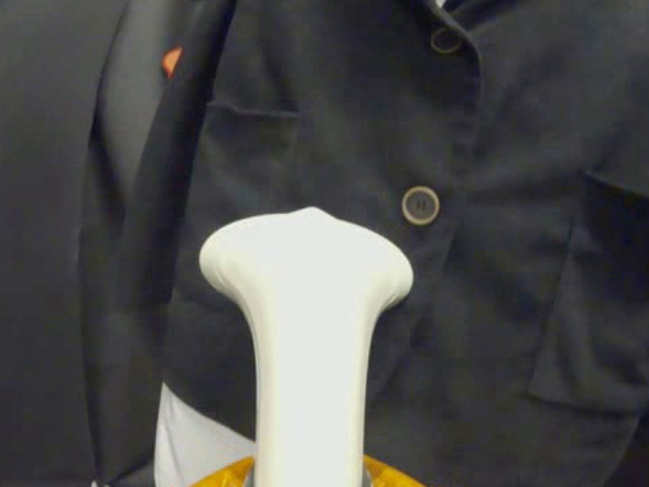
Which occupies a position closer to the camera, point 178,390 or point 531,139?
point 531,139

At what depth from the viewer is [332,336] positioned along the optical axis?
0.445 ft

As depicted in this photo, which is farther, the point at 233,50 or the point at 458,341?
the point at 233,50

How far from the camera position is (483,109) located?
0.239m

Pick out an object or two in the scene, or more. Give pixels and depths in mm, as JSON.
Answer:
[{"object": "white steamer", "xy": [303, 444], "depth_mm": 110}, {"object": "patch pocket", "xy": [618, 296], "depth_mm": 213}, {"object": "black jacket", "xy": [517, 150], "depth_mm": 233}]

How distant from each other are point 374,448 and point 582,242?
192 millimetres

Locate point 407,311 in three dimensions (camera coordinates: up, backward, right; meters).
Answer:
(-0.044, -0.242, 0.048)

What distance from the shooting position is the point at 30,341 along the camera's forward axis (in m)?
0.760

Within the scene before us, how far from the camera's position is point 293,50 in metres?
0.272

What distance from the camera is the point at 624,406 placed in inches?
7.94

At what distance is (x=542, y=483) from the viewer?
0.207 metres

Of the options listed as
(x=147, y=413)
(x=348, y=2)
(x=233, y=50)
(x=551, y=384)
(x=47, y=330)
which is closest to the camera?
(x=551, y=384)

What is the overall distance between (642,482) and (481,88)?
0.379 meters

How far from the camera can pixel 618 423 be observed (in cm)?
20.3

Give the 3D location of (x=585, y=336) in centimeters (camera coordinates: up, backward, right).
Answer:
(-5.8, -21.5, 15.4)

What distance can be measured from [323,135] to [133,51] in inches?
29.61

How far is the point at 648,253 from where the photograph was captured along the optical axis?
0.208m

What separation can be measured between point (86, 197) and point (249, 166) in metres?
0.708
